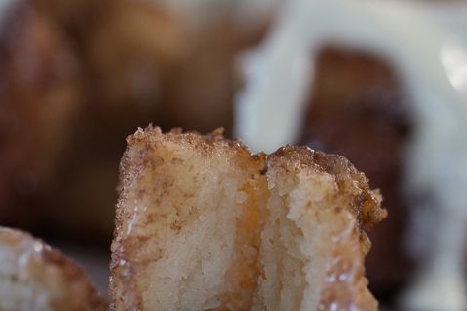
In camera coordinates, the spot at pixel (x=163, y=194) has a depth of 19.3 centimeters.
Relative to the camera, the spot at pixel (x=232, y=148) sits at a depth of 19.8 centimeters.
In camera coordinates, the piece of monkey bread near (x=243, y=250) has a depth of 19.7 centimeters.
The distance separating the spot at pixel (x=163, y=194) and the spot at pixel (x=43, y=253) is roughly 2.1 centimeters.
